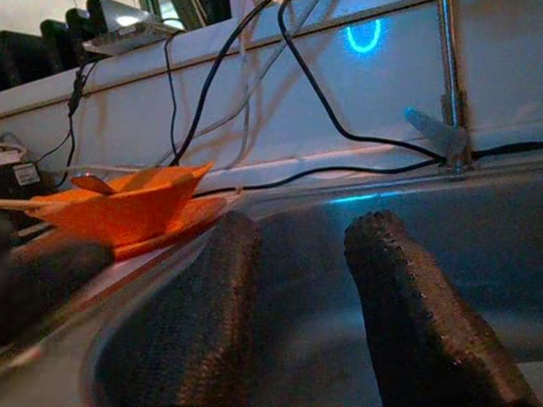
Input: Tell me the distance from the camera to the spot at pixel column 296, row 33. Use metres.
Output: 0.476 m.
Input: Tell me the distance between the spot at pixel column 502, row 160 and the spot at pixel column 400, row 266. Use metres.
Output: 0.425 m.
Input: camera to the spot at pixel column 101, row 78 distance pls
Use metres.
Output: 0.593 m.
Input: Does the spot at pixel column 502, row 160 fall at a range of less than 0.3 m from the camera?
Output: No.
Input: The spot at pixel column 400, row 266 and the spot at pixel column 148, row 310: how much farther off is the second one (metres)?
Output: 0.196 m.
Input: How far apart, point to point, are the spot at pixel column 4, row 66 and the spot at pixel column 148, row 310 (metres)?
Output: 0.699 m.
